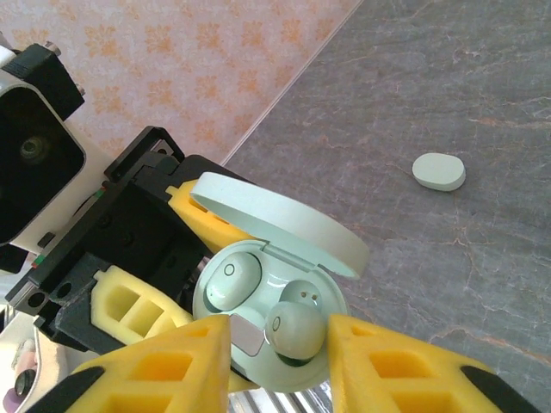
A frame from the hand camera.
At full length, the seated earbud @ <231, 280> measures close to 0.02 m.
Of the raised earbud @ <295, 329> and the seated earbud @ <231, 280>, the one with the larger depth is the seated earbud.
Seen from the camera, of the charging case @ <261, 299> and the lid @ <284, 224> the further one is the charging case.
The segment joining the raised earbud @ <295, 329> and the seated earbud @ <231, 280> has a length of 0.03 m.
